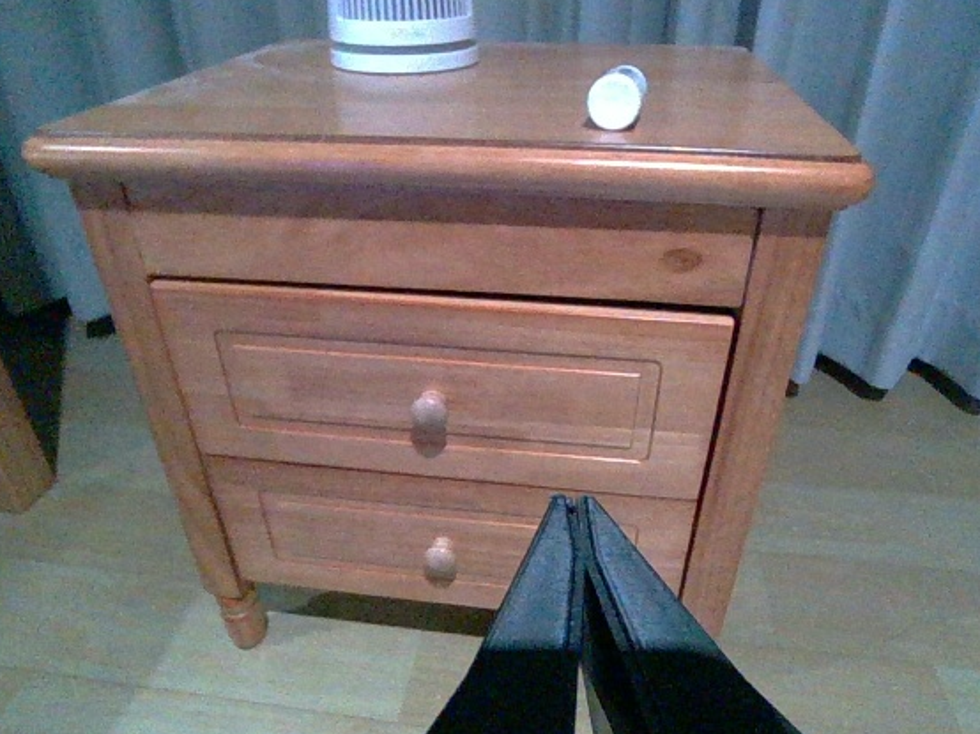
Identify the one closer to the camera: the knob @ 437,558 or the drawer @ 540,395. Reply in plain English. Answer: Looking at the knob @ 437,558 and the drawer @ 540,395, the camera sits closer to the drawer.
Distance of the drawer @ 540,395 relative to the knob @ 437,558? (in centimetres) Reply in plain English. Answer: The real-world distance between the knob @ 437,558 and the drawer @ 540,395 is approximately 18.7 centimetres.
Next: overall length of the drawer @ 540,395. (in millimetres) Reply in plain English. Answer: The maximum extent of the drawer @ 540,395 is roughly 377 millimetres.
